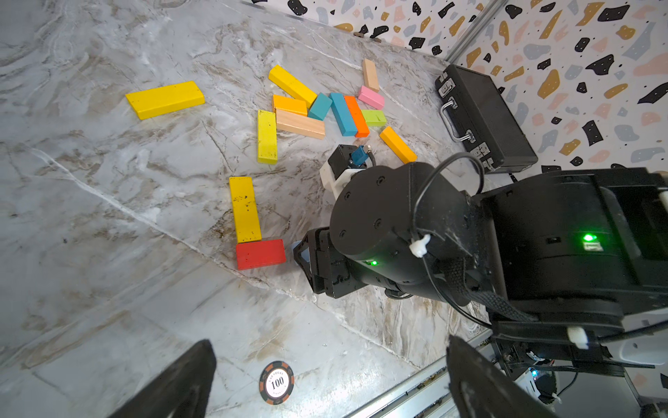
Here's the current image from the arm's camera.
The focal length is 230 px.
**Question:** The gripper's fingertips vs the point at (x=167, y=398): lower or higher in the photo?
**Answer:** higher

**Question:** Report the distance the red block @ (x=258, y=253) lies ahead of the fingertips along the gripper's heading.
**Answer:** approx. 185 millimeters

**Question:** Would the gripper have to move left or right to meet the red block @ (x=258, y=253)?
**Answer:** left

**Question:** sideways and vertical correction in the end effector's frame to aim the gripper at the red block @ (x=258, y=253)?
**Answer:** left 90 millimeters, down 85 millimeters

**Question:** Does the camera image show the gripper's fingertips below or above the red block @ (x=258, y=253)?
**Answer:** below

